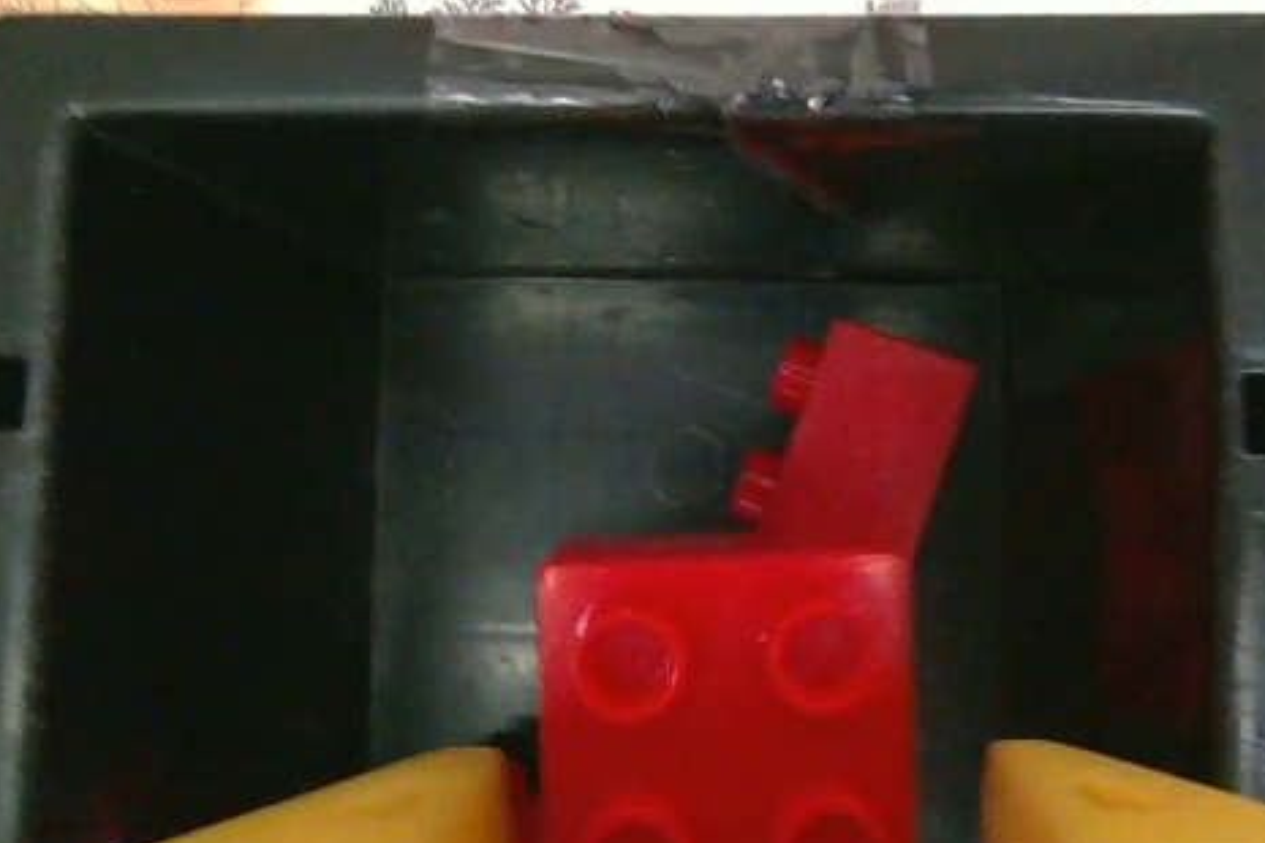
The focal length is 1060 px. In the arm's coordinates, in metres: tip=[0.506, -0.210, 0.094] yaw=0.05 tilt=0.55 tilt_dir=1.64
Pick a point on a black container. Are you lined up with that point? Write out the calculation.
Black container: pixel (178, 433)
Where the gripper would land: (747, 791)
Gap right in the image ≈ -0.060 m
Gap up in the image ≈ 0.034 m
Image right, in the arm's axes = (cos(yaw), sin(yaw)) = (cos(0.05), sin(0.05)) = (0.999, 0.050)
Image up, in the arm's axes = (-sin(yaw), cos(yaw)) = (-0.050, 0.999)
Move = gap right × image right + gap up × image up = -0.060 × (0.999, 0.050) + 0.034 × (-0.050, 0.999) = (-0.062, 0.031) m
New position = tip + move = (0.506, -0.210) + (-0.062, 0.031) = (0.444, -0.179) m
Length of the move = √((-0.062)² + 0.031²) = 0.069 m
Lined up (within 0.02 m)? 0.069 ≥ 0.02, so no
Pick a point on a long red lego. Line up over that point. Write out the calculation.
Long red lego: pixel (719, 784)
Where the gripper would land: (747, 791)
Gap right in the image ≈ -0.003 m
Gap up in the image ≈ 0.002 m
Image right, in the arm's axes = (cos(yaw), sin(yaw)) = (cos(0.05), sin(0.05)) = (0.999, 0.050)
Image up, in the arm's axes = (-sin(yaw), cos(yaw)) = (-0.050, 0.999)
Move = gap right × image right + gap up × image up = -0.003 × (0.999, 0.050) + 0.002 × (-0.050, 0.999) = (-0.003, 0.002) m
New position = tip + move = (0.506, -0.210) + (-0.003, 0.002) = (0.503, -0.208) m
Length of the move = √((-0.003)² + 0.002²) = 0.004 m
Lined up to begin with (within 0.02 m)? 0.004 < 0.02, so yes
